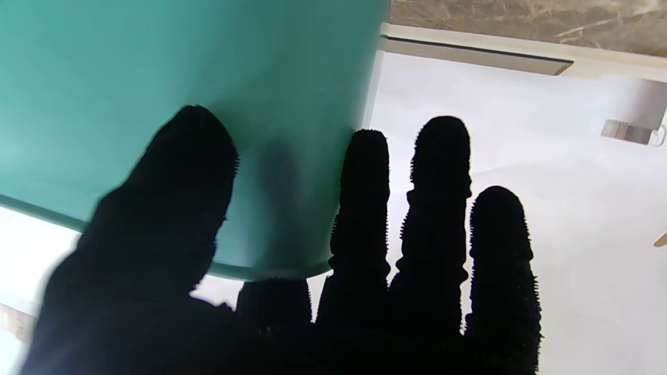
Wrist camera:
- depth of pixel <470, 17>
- Pixel <470, 17> sits about 27.1 centimetres away.
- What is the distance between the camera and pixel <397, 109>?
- It's roughly 39.7 centimetres from the lens.
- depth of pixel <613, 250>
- 30.9 centimetres from the camera.
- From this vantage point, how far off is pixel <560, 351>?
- 31.4 centimetres or so.
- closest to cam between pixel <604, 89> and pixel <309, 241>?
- It's pixel <309, 241>.
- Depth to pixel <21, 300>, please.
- 60.3 centimetres or so.
